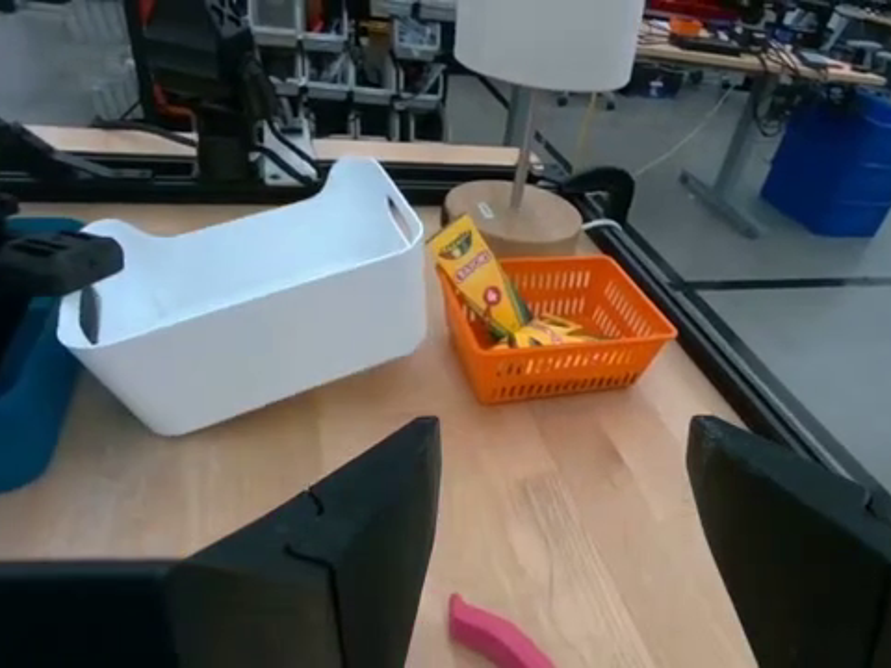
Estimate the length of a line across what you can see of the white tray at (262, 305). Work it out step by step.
Real size ≈ 18.3 cm
Opposite edges: (66, 346), (422, 255)
Size in pixels = √((422 − 66)² + (346 − 255)²) = 367 px
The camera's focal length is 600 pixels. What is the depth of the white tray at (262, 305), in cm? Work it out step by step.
Distance from the camera = focal length × real size ÷ size in pixels = 600 × 18.3 ÷ 367 = 29.9 cm
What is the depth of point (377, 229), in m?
0.44
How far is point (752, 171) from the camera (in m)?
3.50
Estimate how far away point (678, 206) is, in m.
3.07
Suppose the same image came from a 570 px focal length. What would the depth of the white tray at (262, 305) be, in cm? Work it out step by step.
Distance from the camera = focal length × real size ÷ size in pixels = 570 × 18.3 ÷ 367 = 28.4 cm
